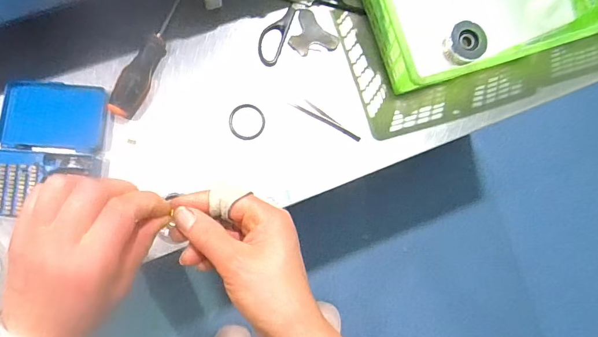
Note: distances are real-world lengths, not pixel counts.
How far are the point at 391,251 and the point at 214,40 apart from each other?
896 mm

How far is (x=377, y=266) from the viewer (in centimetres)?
119.7

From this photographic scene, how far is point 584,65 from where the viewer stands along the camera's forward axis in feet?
1.76

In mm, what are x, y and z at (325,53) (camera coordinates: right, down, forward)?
(33, -140, 499)

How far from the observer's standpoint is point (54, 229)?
0.24 metres

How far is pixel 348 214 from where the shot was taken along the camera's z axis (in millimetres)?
1206

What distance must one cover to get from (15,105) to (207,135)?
20.8cm

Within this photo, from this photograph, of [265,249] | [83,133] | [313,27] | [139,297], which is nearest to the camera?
[265,249]

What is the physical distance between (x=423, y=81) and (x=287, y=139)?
6.51 inches

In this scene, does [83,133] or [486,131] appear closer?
[83,133]

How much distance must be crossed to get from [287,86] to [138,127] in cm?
17.8

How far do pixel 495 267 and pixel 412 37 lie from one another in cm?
95.9

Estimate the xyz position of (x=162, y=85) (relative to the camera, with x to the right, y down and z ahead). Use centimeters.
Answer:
(-16.0, -9.7, 47.7)

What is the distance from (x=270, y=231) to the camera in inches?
11.00

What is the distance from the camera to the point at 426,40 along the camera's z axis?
0.57 m

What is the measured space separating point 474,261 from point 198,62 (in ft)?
3.81

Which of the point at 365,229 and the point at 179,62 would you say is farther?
the point at 365,229

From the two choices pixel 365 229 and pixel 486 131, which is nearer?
pixel 365 229

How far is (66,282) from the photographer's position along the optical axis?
0.24 m

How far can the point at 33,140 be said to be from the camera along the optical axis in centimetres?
44.6

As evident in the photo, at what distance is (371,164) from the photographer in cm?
47.4

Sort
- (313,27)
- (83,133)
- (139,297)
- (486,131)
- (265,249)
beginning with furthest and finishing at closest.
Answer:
1. (486,131)
2. (139,297)
3. (313,27)
4. (83,133)
5. (265,249)

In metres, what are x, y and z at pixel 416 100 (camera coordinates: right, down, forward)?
(0.144, -0.083, 0.501)
